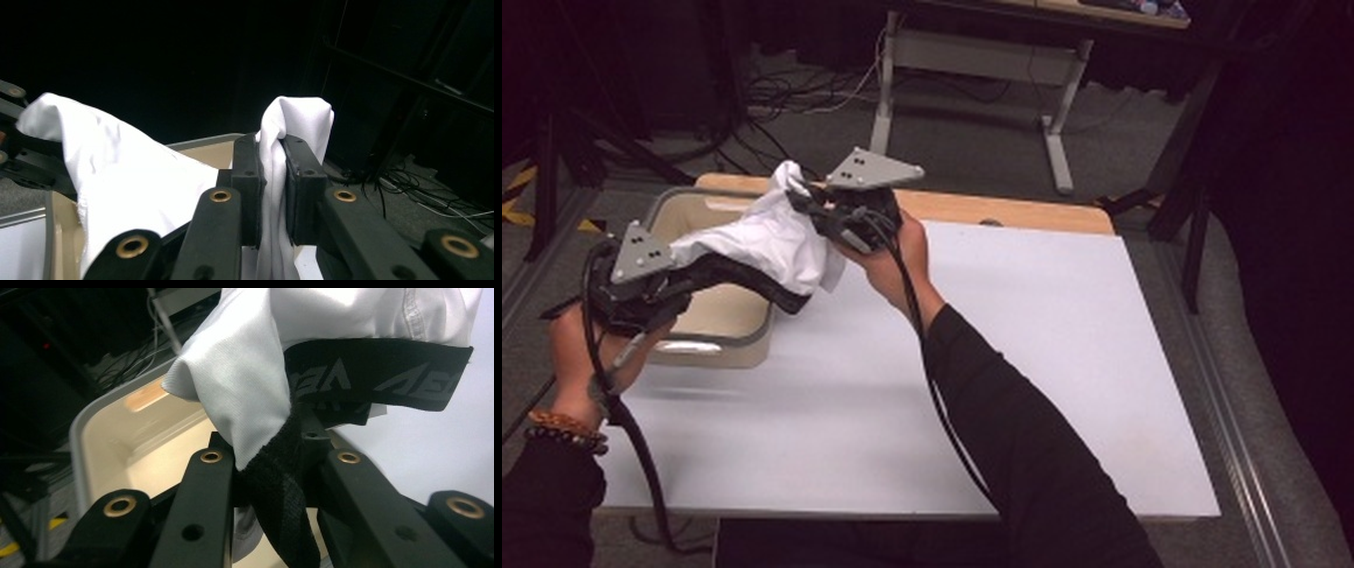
How far into the scene is point (64,357), counting from the camera in metres? 1.185 m.
I want to know how far point (431,301) is from the camera. (Unit: metres) 0.110 m.
What's the spatial distance between point (86,445) and the white cloth at (245,375) in metres? 0.249 m.
How far apart, point to point, are point (64,357) and point (431,301) in metres? 1.457 m.
Let me know the depth of point (61,397). (Unit: metres) 1.234 m.
